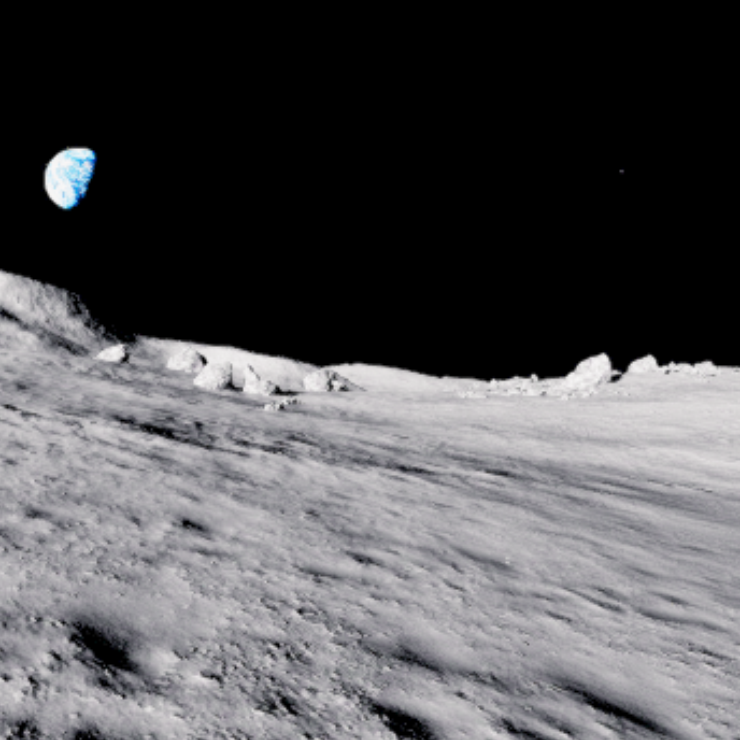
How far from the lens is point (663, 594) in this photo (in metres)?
9.18

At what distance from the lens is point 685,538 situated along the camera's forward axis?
1356 cm

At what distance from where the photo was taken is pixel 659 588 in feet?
31.1

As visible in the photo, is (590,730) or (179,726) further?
(590,730)

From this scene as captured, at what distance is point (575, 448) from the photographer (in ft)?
106

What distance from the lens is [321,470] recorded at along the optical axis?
622 inches

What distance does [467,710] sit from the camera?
195 inches

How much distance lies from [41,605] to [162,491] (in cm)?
528

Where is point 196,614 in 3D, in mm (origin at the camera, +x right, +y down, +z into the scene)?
(-1554, 2213, 5962)

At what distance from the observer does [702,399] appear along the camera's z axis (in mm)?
46907

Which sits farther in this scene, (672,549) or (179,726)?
(672,549)

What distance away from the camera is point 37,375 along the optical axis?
39.2 m

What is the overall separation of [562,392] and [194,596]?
48.5 meters

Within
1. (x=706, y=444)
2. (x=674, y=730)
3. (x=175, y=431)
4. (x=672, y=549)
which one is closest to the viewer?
(x=674, y=730)

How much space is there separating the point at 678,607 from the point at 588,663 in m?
3.04

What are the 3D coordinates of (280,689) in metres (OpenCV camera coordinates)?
(-0.65, 2.33, 4.81)

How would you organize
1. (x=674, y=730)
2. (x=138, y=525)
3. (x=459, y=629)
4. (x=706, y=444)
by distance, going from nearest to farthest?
1. (x=674, y=730)
2. (x=459, y=629)
3. (x=138, y=525)
4. (x=706, y=444)

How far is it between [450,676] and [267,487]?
7615 millimetres

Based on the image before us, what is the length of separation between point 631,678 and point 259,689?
3471 mm

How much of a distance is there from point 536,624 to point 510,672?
1.48 metres

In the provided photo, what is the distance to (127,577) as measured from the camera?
661 cm

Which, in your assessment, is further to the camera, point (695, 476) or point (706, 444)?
point (706, 444)

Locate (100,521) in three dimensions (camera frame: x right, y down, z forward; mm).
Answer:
(-3424, 1962, 8476)
